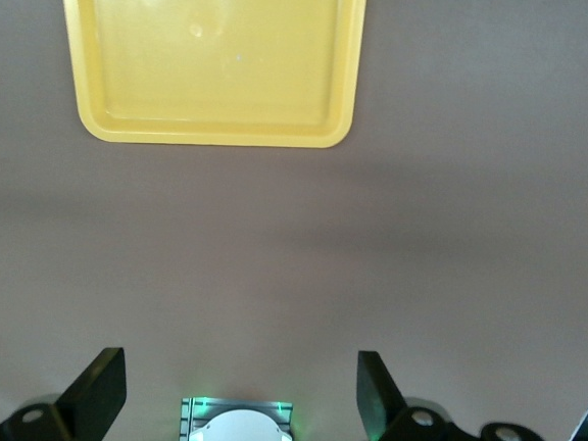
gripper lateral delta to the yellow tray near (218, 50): left by 5.0 centimeters
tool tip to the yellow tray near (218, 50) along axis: 34.5 centimeters
